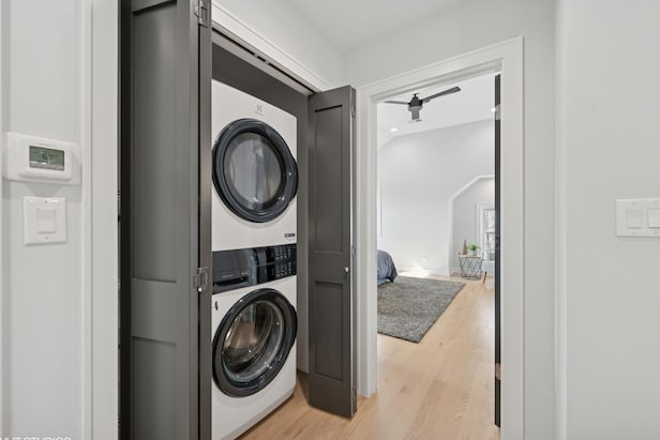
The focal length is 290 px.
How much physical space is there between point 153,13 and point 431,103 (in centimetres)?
460

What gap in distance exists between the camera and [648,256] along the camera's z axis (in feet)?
3.07

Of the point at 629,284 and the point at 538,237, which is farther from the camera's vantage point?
the point at 538,237

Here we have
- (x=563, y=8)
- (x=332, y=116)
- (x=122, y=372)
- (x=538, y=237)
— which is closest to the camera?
(x=122, y=372)

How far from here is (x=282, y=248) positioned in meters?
1.77

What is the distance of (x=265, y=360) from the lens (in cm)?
173

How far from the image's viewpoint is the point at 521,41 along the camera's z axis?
1524mm

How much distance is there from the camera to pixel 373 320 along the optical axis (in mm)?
2107

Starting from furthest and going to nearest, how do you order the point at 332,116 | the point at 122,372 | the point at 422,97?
the point at 422,97 → the point at 332,116 → the point at 122,372

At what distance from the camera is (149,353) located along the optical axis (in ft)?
2.96

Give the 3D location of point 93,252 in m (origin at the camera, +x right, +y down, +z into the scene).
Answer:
(-0.73, 0.10, 0.87)

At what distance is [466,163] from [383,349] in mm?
4791

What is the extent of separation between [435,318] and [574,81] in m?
3.09

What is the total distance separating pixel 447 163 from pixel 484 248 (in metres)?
2.01

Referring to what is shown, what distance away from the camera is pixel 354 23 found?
1.89 meters

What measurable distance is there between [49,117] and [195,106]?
0.39 metres

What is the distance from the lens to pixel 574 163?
104 cm

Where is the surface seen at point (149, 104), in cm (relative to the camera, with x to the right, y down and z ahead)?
(-57, -37, 90)

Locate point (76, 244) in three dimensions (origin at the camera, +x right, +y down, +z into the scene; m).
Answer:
(-0.75, 0.07, 0.84)

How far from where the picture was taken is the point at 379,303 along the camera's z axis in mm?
4084

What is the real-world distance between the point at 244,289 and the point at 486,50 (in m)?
1.88

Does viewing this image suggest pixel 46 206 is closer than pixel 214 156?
Yes
